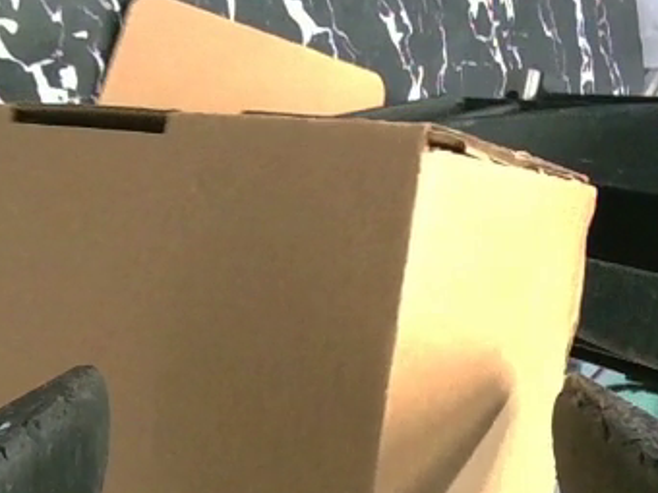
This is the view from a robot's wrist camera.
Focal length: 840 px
Q1. checking depth order, the surface at (153,144) or the surface at (624,159) nearer the camera? Tell me briefly.
A1. The surface at (153,144) is closer to the camera.

Q2. distance the surface at (20,89) and the surface at (600,113)
A rough figure will do. Tell me briefly.
A2. That's roughly 181 mm.

Q3. Let me know the depth of the surface at (198,267). A rough figure will do. Tell me briefly.
A3. 148 mm from the camera.

Q4. How far does the camera sit from the surface at (600,113)? A rough figure will do. Tell me briefly.
A4. That's 192 mm.

